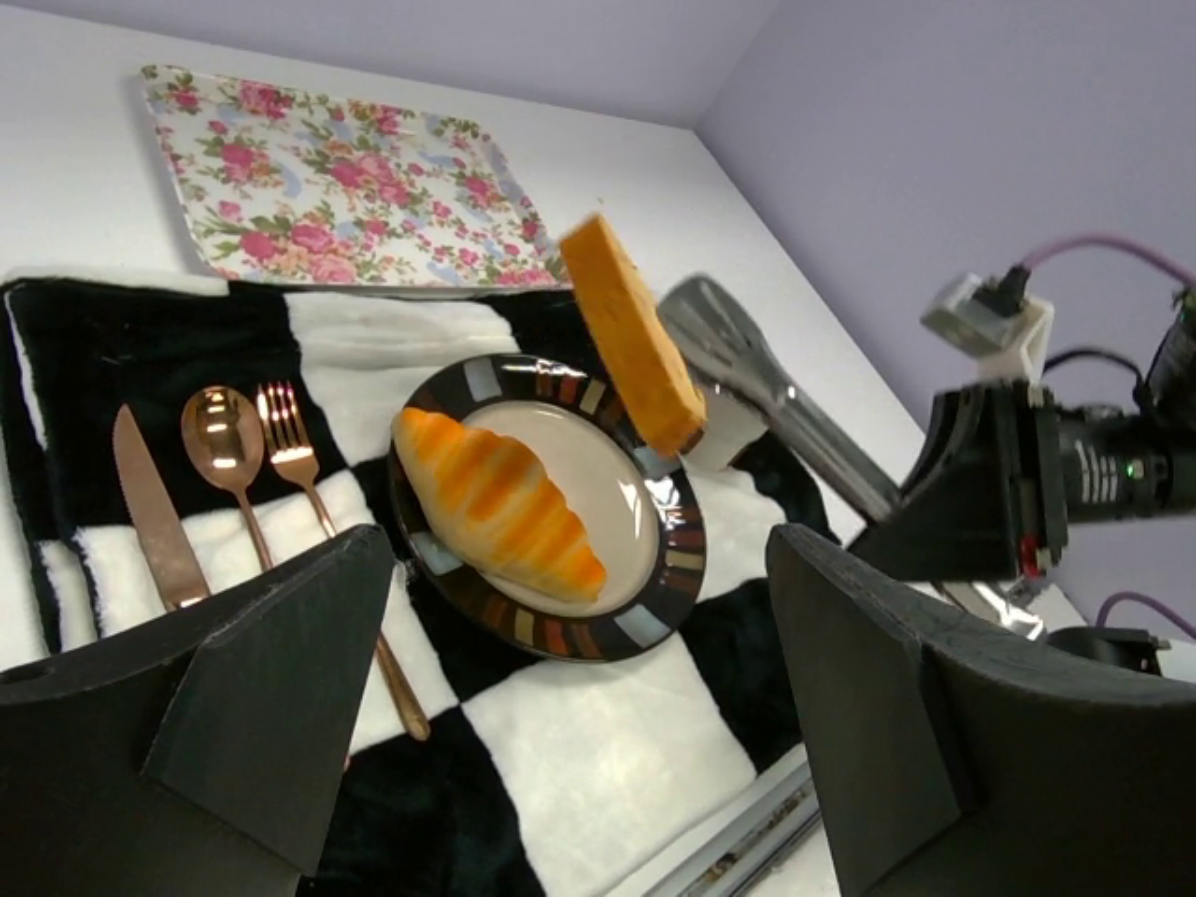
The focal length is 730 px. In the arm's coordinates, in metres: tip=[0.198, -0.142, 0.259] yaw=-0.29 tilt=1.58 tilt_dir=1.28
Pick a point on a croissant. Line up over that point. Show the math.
Croissant: pixel (492, 503)
Going straight down, the gripper lands at: (319, 811)
Gap right in the picture ≈ 0.047 m
Gap up in the picture ≈ 0.151 m
Picture right, in the arm's axes = (cos(yaw), sin(yaw)) = (cos(-0.29), sin(-0.29)) = (0.958, -0.286)
Picture up, in the arm's axes = (-sin(yaw), cos(yaw)) = (0.286, 0.958)
Move = gap right * picture right + gap up * picture up = 0.047 * (0.958, -0.286) + 0.151 * (0.286, 0.958) = (0.088, 0.131) m
Goal = tip + move = (0.198, -0.142) + (0.088, 0.131) = (0.286, -0.011) m
Length of the move = sqrt(0.088^2 + 0.131^2) = 0.158 m
Lined up already (within 0.02 m)? 0.158 >= 0.02, so no
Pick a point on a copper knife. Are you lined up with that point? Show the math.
Copper knife: pixel (172, 561)
Going straight down, the gripper lands at: (319, 811)
Gap right in the picture ≈ -0.090 m
Gap up in the picture ≈ 0.096 m
Picture right, in the arm's axes = (cos(yaw), sin(yaw)) = (cos(-0.29), sin(-0.29)) = (0.958, -0.286)
Picture up, in the arm's axes = (-sin(yaw), cos(yaw)) = (0.286, 0.958)
Move = gap right * picture right + gap up * picture up = -0.090 * (0.958, -0.286) + 0.096 * (0.286, 0.958) = (-0.059, 0.118) m
Goal = tip + move = (0.198, -0.142) + (-0.059, 0.118) = (0.139, -0.024) m
Length of the move = sqrt((-0.059)^2 + 0.118^2) = 0.132 m
Lined up (within 0.02 m)? 0.132 >= 0.02, so no
